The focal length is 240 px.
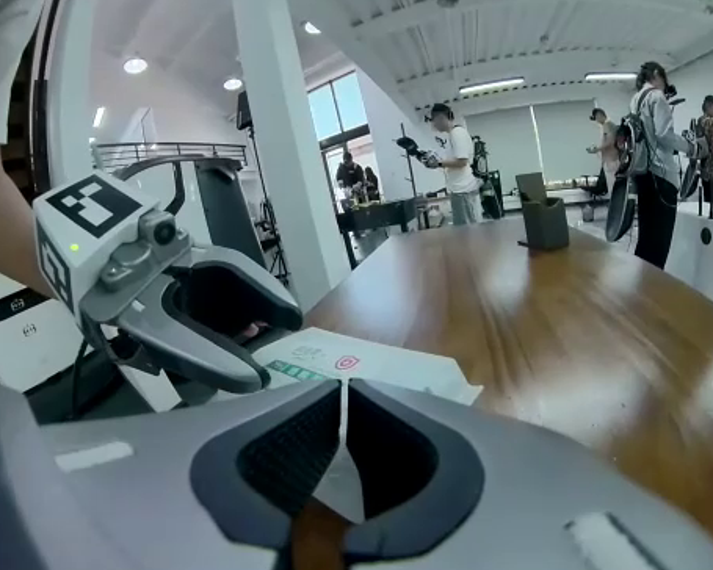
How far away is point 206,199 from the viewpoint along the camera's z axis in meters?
0.991

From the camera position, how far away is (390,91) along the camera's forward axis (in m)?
3.152

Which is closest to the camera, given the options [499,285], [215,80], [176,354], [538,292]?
[176,354]

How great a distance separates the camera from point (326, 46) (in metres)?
3.654

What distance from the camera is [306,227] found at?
1.088m

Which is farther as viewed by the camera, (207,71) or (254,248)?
(207,71)

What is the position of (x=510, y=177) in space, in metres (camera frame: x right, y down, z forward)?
(3.570, -2.401, 4.609)

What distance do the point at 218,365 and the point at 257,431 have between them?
6.7 centimetres

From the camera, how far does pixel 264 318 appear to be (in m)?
0.184

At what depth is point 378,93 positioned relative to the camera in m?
4.485

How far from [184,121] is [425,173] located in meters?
6.364

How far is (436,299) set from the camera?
1.125ft

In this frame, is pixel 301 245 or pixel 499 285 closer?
pixel 499 285

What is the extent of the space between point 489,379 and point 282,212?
44.45 inches

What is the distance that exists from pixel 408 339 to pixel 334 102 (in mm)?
6842

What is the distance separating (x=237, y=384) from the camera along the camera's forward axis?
110mm

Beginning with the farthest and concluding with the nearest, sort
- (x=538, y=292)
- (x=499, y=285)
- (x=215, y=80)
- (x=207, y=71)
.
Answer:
(x=215, y=80) → (x=207, y=71) → (x=499, y=285) → (x=538, y=292)

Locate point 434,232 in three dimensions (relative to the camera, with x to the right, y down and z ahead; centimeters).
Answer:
(28.7, -18.8, 82.7)

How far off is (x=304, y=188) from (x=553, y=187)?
6.000 m

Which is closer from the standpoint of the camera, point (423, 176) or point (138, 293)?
point (138, 293)

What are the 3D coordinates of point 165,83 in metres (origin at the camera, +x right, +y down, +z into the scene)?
(-4.780, -4.976, 3.636)

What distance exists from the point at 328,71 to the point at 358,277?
6.785 meters

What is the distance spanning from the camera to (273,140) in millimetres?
967
